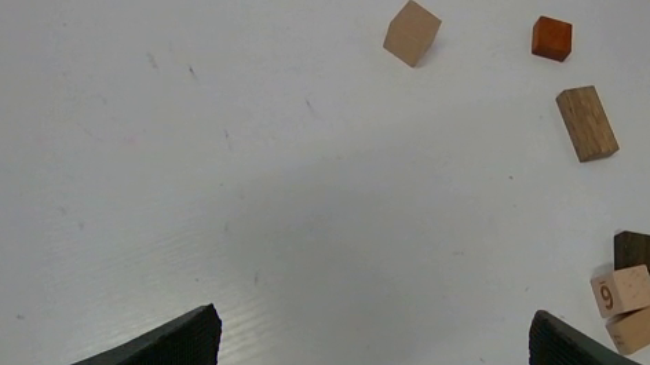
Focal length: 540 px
Operator: Would sliding the tan cube @ (x=412, y=30) rightward in the image start closing the horizontal gap to the dark brown block @ (x=636, y=251)?
Robot: yes
Operator: If a vertical line is drawn on the image halfway between the tan cube @ (x=412, y=30) and the dark brown block @ (x=636, y=251), is the dark brown block @ (x=636, y=251) to its left or right?
Robot: right
Operator: If the image were displayed upside down on a monitor, which of the dark brown block @ (x=636, y=251) or the red-brown cube @ (x=551, y=39) would a viewer see further up the screen?
Robot: the dark brown block
